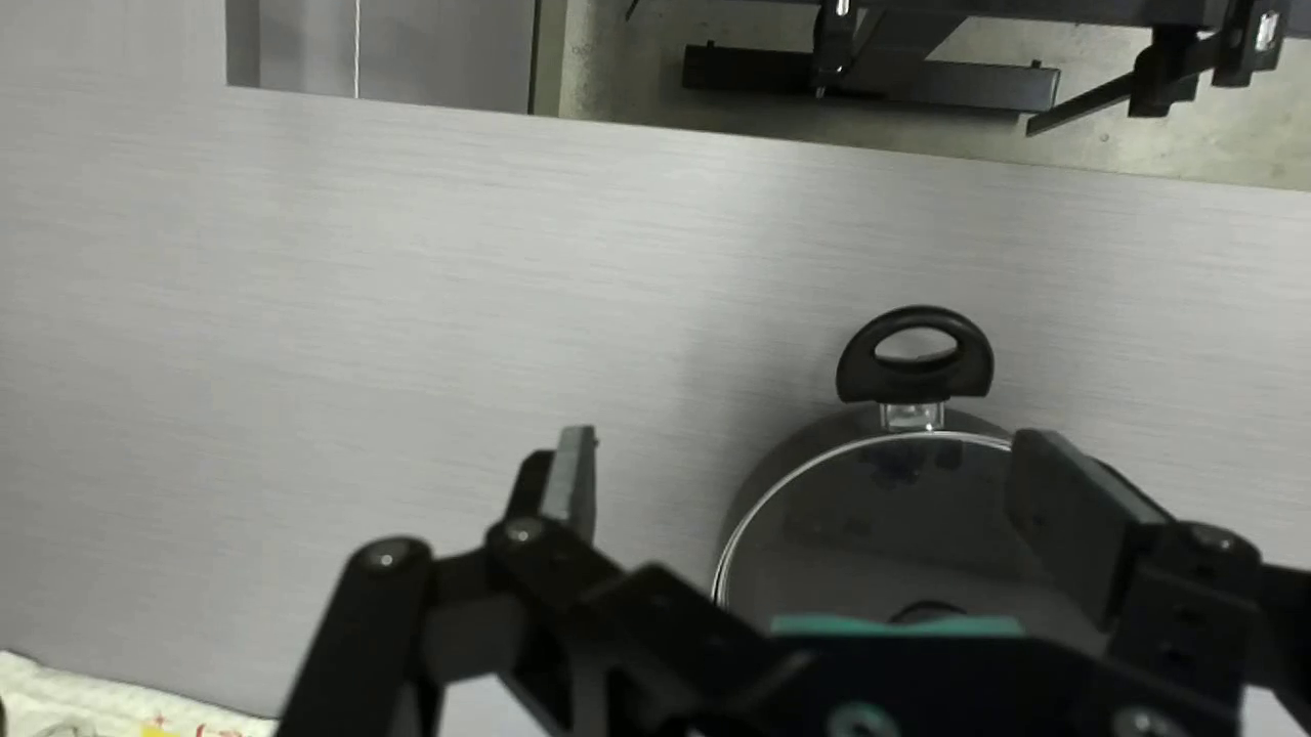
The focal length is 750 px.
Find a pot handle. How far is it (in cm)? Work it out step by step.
Position in the image: (926, 380)
Opposite edges: (842, 354), (992, 354)
Span in the image = 992 − 842 = 150 px
Actual span ≈ 8.2 cm
Depth = focal length × actual span ÷ span in the image = 750 × 8.2 ÷ 150 = 41.0 cm
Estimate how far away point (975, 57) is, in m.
1.383
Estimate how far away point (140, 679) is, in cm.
69.4
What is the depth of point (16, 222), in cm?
61.1
